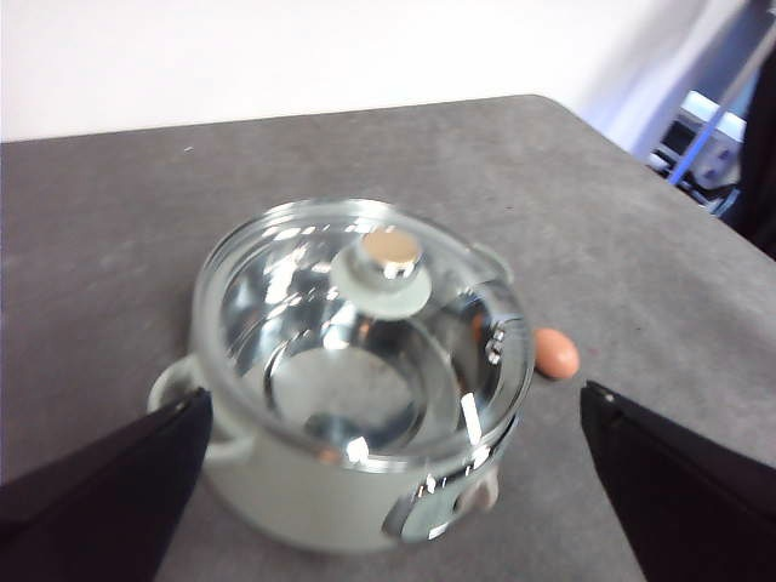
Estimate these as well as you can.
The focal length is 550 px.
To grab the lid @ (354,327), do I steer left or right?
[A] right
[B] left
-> B
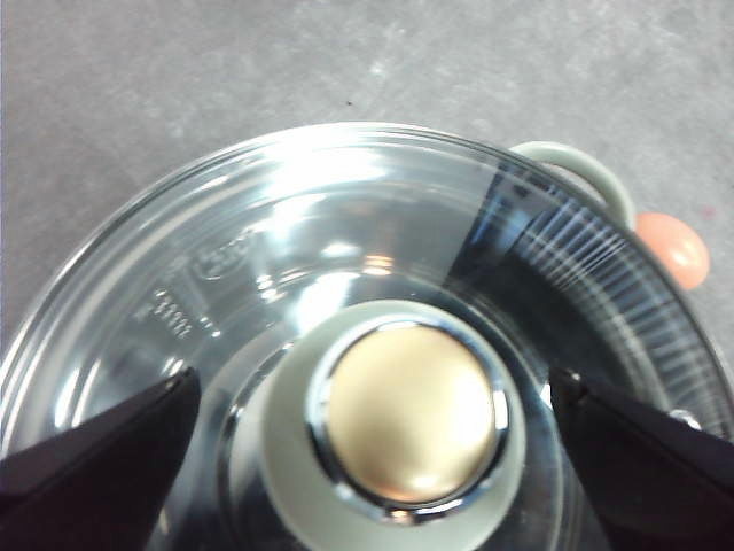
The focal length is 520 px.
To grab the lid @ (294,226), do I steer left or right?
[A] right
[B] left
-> B
